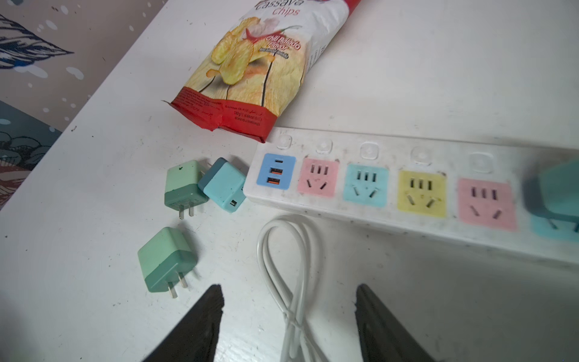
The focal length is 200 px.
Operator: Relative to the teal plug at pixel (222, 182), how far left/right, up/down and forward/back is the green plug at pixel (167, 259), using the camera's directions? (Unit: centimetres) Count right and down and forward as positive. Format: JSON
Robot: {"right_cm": -4.6, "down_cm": 6.9, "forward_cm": -2.0}
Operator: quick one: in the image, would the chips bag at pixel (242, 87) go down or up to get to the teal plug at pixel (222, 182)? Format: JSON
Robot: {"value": "down"}
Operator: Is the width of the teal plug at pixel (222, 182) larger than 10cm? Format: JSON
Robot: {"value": false}
